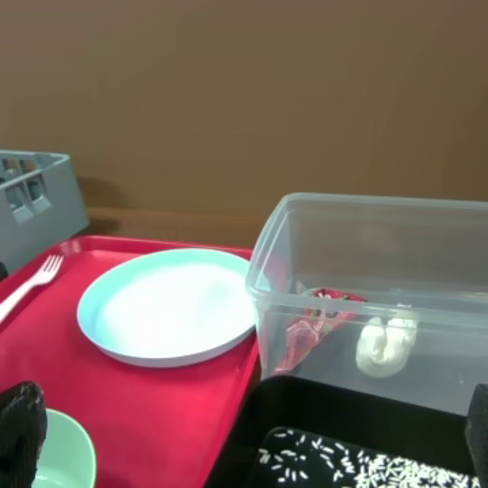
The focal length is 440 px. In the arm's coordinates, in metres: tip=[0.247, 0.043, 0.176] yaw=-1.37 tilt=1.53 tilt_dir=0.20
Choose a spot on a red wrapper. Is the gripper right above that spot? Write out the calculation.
Red wrapper: at (319, 323)
Spot straight below the gripper: below the image
Offset right in the image ≈ 0.037 m
Offset up in the image ≈ 0.158 m
Image right, in the arm's axes = (cos(yaw), sin(yaw)) = (cos(-1.37), sin(-1.37)) = (0.199, -0.980)
Image up, in the arm's axes = (-sin(yaw), cos(yaw)) = (0.980, 0.199)
Move = offset right × image right + offset up × image up = 0.037 × (0.199, -0.980) + 0.158 × (0.980, 0.199) = (0.162, -0.005) m
New position = tip + move = (0.247, 0.043) + (0.162, -0.005) = (0.409, 0.038) m
Length of the move = √(0.162² + (-0.005)²) = 0.162 m
Lined up (within 0.02 m)? 0.162 ≥ 0.02, so no
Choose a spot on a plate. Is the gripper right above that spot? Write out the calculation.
Plate: at (166, 312)
Spot straight below the gripper: below the image
Offset right in the image ≈ -0.095 m
Offset up in the image ≈ 0.287 m
Image right, in the arm's axes = (cos(yaw), sin(yaw)) = (cos(-1.37), sin(-1.37)) = (0.199, -0.980)
Image up, in the arm's axes = (-sin(yaw), cos(yaw)) = (0.980, 0.199)
Move = offset right × image right + offset up × image up = -0.095 × (0.199, -0.980) + 0.287 × (0.980, 0.199) = (0.262, 0.150) m
New position = tip + move = (0.247, 0.043) + (0.262, 0.150) = (0.509, 0.193) m
Length of the move = √(0.262² + 0.150²) = 0.302 m
Lined up (within 0.02 m)? 0.302 ≥ 0.02, so no
